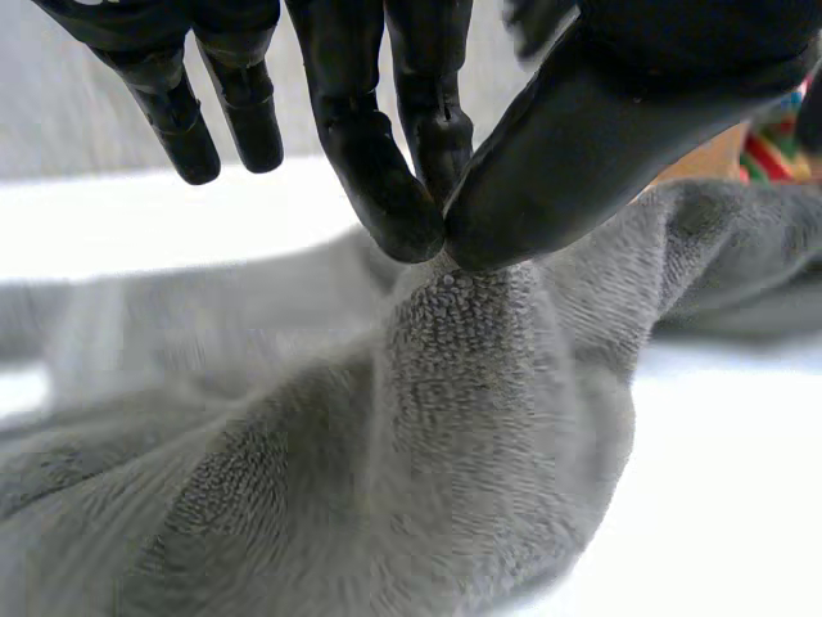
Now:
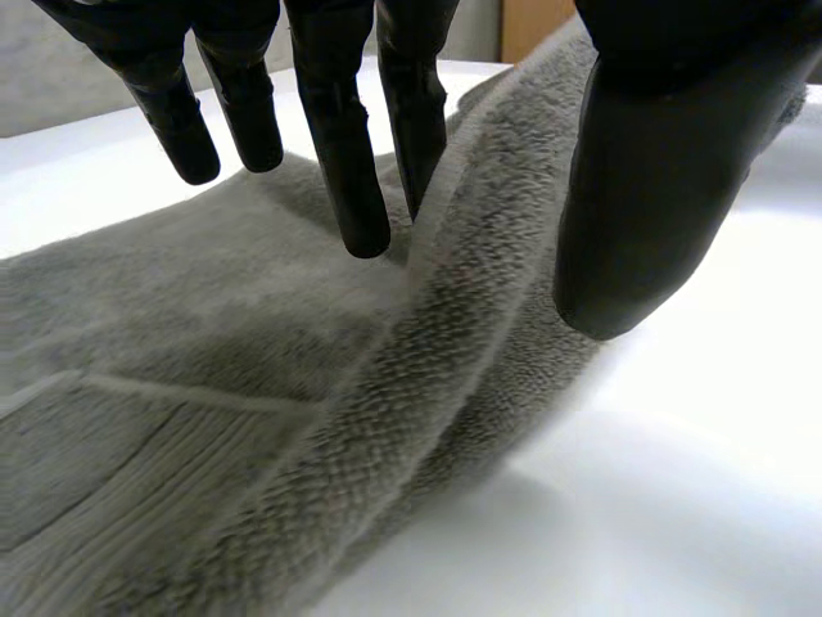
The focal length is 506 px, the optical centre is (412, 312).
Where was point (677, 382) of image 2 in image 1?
[694, 517]
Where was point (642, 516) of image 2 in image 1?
out of view
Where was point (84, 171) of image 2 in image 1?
[223, 213]
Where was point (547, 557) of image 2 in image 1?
out of view
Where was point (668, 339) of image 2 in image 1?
[697, 475]
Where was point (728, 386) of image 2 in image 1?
[747, 535]
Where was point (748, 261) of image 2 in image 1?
[805, 420]
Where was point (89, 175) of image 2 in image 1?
[226, 217]
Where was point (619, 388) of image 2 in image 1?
[634, 508]
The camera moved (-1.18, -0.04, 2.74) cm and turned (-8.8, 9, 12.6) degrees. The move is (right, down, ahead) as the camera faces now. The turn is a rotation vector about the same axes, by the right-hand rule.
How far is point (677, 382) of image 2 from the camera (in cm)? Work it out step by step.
In image 1: (694, 517)
Lens distortion: small
Without the rotation = (694, 517) rotated by (8.8, -9, -12.6) degrees = (614, 370)
Parallax in x = 614 − 677 = -63 px
Pixels from centre = 614 − 412 = 202 px
Depth = (focal length × move right − pixels from centre × move ahead) ÷ parallax = (506 × (-1.18) − 202 × 2.74) ÷ (-63) = (-597.08 − 553.48) ÷ (-63) = -1150.56 ÷ (-63) = 18.3 cm
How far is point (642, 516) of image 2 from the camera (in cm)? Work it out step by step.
In image 1: out of view, so can't triangulate
Depth ≈ 14.6 cm
